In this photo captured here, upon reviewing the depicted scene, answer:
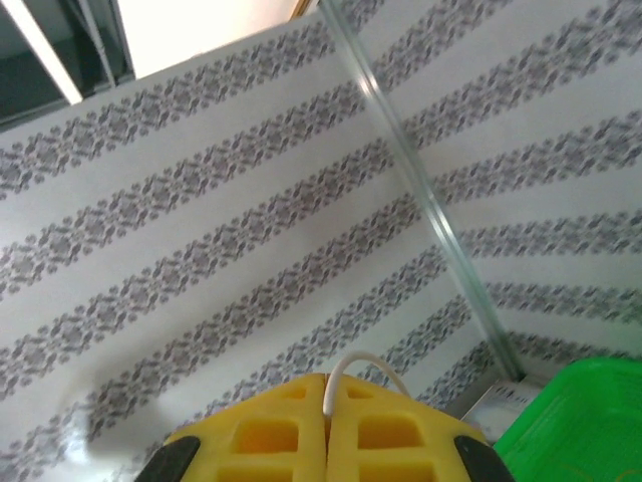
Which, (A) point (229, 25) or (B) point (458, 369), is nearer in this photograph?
(B) point (458, 369)

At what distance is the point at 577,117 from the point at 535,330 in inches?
18.73

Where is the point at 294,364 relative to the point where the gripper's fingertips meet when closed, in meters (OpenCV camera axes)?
(-0.053, 0.198, 0.682)

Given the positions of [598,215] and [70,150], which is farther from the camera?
[70,150]

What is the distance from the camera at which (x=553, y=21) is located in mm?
509

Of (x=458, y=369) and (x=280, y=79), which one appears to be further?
(x=458, y=369)

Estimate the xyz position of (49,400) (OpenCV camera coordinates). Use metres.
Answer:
(-0.437, 0.249, 0.628)

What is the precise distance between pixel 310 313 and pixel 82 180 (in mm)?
468

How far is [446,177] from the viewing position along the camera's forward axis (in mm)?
818

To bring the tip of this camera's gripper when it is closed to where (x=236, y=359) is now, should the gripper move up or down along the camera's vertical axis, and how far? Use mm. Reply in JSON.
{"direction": "down", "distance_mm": 179}

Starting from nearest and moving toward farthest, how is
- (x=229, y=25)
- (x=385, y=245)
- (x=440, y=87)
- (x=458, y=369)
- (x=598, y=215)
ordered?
(x=598, y=215), (x=440, y=87), (x=385, y=245), (x=458, y=369), (x=229, y=25)

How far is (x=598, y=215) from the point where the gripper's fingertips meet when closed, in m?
0.659

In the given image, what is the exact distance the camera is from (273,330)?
0.762 m

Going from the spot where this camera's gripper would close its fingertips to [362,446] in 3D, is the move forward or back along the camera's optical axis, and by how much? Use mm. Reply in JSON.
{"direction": "back", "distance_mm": 23}

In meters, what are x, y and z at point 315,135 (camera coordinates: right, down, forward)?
(-0.012, -0.224, 0.802)

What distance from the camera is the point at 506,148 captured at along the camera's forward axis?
0.666 meters

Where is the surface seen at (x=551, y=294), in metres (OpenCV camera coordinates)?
(0.440, 0.095, 0.750)

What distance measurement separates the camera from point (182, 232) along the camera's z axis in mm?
705

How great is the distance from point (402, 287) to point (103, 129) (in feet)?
2.137

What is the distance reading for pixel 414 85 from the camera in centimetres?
75.7

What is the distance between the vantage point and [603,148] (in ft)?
1.766

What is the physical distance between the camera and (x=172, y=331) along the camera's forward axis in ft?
2.284

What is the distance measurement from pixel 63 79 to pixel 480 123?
2.939 metres

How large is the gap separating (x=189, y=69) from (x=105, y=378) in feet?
1.830

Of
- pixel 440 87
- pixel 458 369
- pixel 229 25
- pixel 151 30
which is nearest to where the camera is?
pixel 440 87

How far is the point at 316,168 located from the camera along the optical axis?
2.628 ft

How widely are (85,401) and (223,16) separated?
290.7 cm
